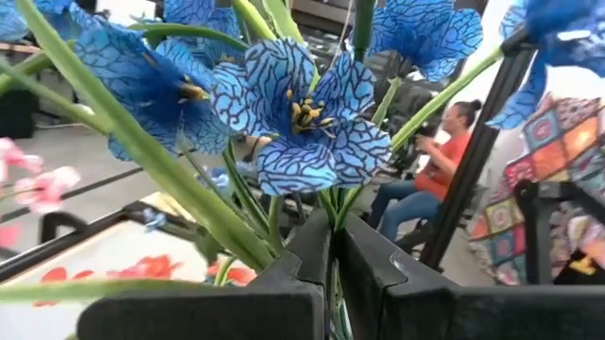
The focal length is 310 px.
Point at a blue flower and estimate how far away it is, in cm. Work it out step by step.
Pixel: (324, 135)
Opposite edges: (279, 39), (318, 189)
Size in pixels = √((318 − 279)² + (189 − 39)²) = 155 px
Physical size ≈ 4.4 cm
Distance from the camera = focal length × physical size / size in pixels = 310 × 4.4 / 155 = 8.8 cm
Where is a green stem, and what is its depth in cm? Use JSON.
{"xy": [228, 228], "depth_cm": 10.1}
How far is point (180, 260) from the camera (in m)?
0.690
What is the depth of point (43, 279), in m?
0.542
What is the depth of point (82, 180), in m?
2.564
